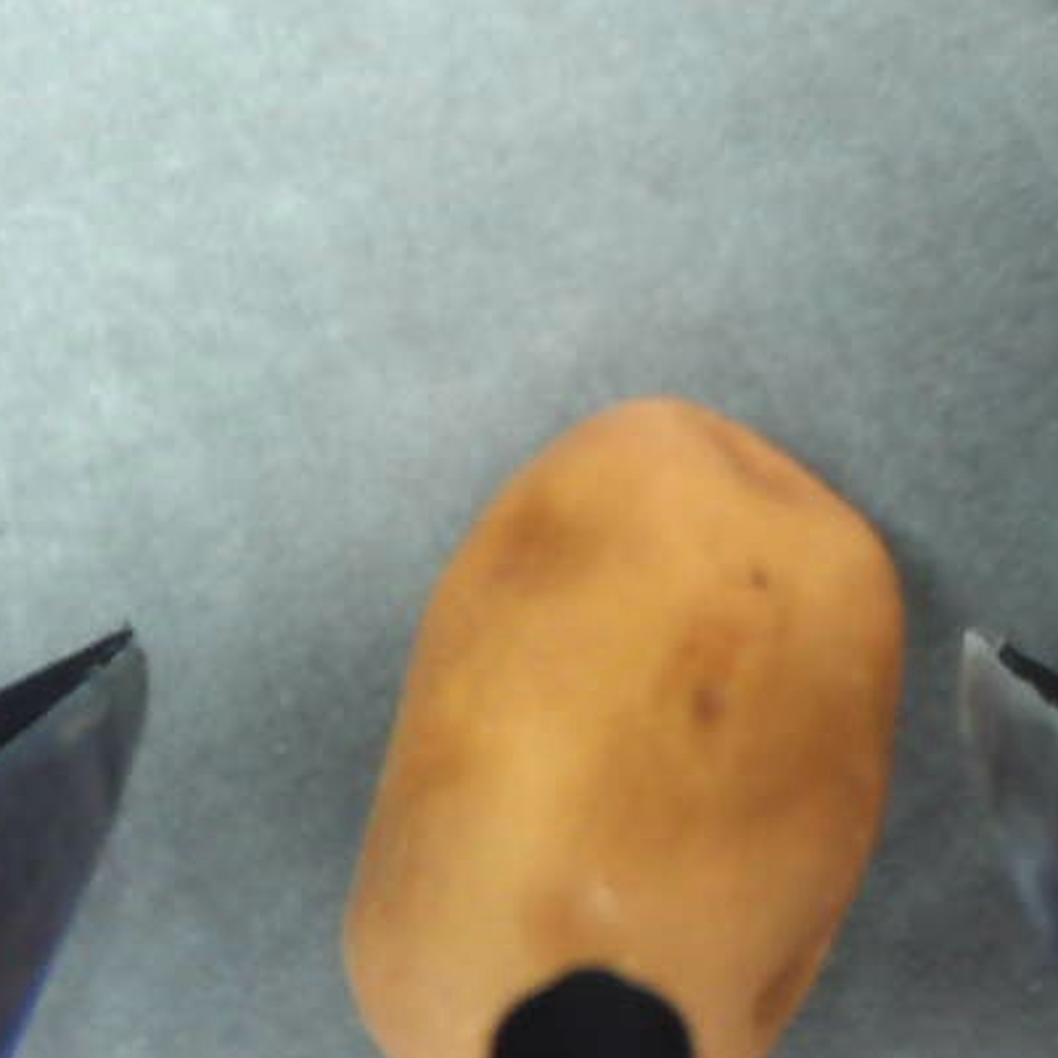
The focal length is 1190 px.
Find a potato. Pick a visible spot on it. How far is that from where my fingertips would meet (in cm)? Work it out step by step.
Where the fingertips would meet: pixel (575, 662), depth ≈ 13.4 cm
Potato: pixel (636, 778), depth ≈ 12.2 cm
Ahead = object depth - fingertip depth = 12.2 - 13.4 = -1.2 cm
Right of the fingertips ≈ 0.6 cm
Down from the fingertips ≈ 1.0 cm
Straight-line distance = √(ahead² + right² + down²) = √((-1.2)² + 0.6² + 1.0²) = 1.7 cm
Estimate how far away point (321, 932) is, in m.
0.18
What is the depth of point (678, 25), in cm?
21.0
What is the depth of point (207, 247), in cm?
21.1
